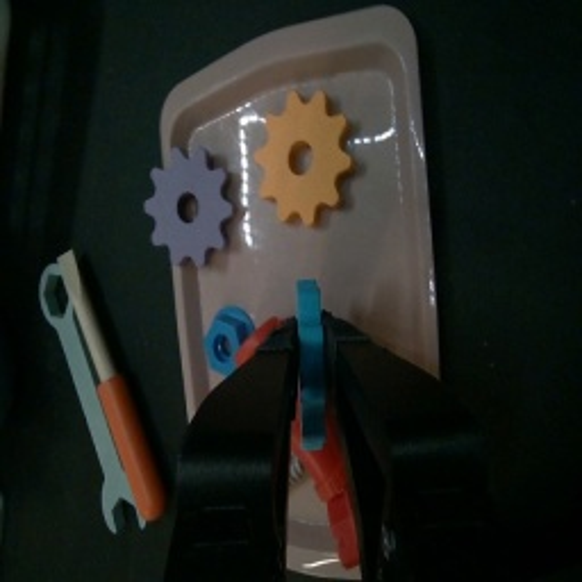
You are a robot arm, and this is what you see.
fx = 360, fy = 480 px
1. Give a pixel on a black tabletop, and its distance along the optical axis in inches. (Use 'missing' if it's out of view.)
(69, 137), 10.4 inches
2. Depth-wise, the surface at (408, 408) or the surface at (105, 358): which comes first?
The surface at (408, 408), it seems.
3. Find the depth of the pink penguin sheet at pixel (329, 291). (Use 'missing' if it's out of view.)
missing
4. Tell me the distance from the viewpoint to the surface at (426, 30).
The camera is 6.3 inches from the surface at (426, 30).
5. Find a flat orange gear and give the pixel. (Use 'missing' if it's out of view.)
(308, 155)
